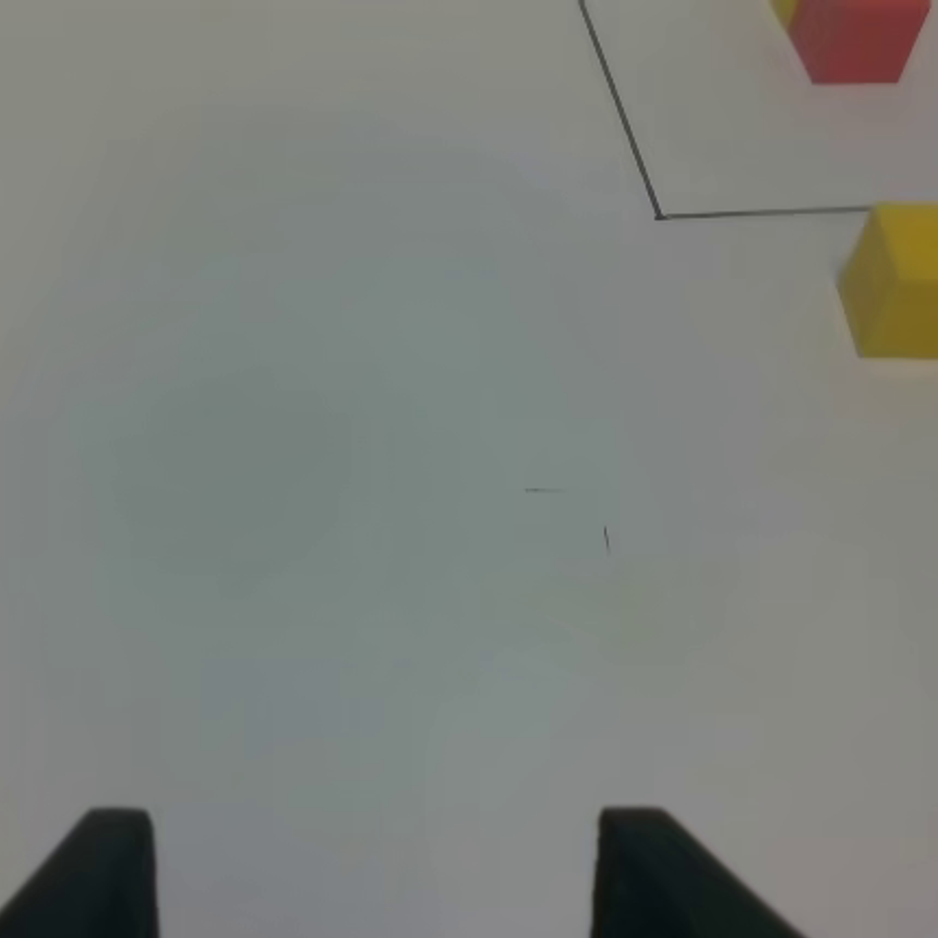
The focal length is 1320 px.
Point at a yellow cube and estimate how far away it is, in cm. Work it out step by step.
Position in the image: (923, 280)
Endpoints: (923, 206), (923, 358)
Span in pixels = 358 - 206 = 152 px
Real span ≈ 4.6 cm
Depth = focal length × real span / span in pixels = 1320 × 4.6 / 152 = 39.9 cm
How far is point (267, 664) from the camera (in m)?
0.327
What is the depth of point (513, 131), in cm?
48.2
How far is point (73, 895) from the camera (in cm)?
10.2
